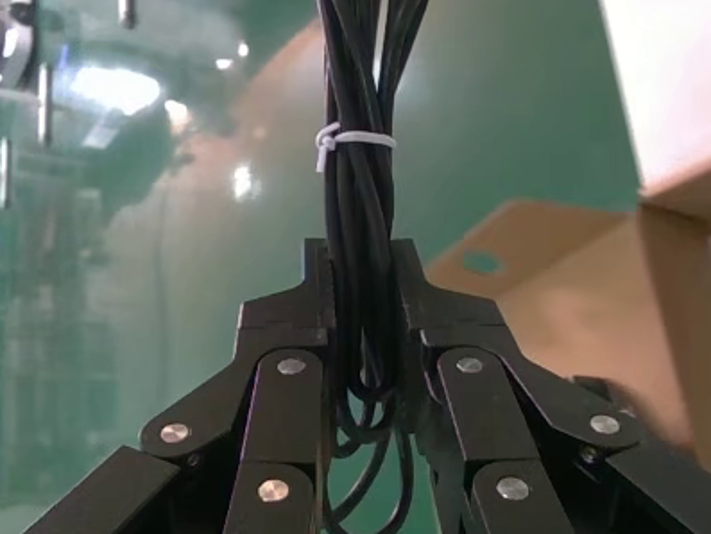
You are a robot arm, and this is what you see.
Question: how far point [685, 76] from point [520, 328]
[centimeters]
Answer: 15.9 cm or so.

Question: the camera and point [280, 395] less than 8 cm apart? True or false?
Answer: False

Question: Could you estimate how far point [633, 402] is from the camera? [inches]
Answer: Point [633, 402] sits about 14.5 in away.

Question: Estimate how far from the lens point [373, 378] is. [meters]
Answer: The camera is 0.160 m from point [373, 378].

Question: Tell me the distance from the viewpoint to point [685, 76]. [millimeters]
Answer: Around 418 mm.

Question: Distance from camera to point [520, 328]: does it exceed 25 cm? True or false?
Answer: True

